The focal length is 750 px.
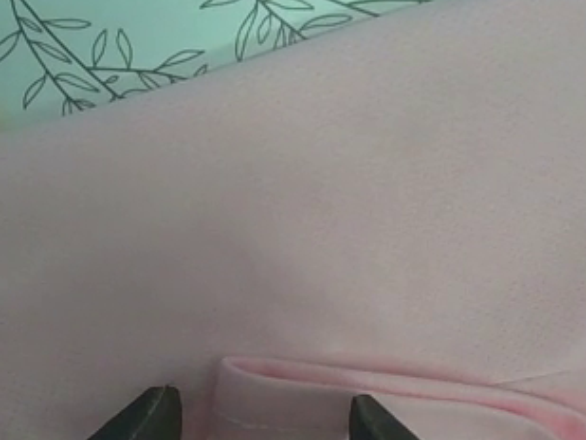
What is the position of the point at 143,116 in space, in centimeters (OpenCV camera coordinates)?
(-2.7, -1.8, 13.4)

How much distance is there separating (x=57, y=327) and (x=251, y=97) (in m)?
0.056

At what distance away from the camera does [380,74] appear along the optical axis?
14.1 centimetres

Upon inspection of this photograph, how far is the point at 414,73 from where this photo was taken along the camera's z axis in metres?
0.143

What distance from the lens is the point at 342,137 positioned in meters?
0.142

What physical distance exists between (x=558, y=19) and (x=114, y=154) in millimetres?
86

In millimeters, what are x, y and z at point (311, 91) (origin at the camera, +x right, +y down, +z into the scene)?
(3, -23, 139)

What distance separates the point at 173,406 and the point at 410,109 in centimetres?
7.1

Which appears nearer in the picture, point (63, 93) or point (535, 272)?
point (63, 93)

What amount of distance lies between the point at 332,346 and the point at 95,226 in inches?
2.06

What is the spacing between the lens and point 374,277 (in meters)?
0.148

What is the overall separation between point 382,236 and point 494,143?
0.092ft

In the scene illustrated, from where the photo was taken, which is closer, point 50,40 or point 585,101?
point 50,40

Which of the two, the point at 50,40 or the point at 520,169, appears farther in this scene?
the point at 520,169

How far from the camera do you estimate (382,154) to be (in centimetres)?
14.4

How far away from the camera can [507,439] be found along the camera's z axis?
16.0 centimetres

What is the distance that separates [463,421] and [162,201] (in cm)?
7.9

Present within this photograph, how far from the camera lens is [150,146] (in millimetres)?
135

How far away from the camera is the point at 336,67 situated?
0.140 meters

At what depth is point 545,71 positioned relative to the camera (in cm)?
14.8

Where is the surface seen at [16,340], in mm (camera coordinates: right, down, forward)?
(-52, 23, 136)
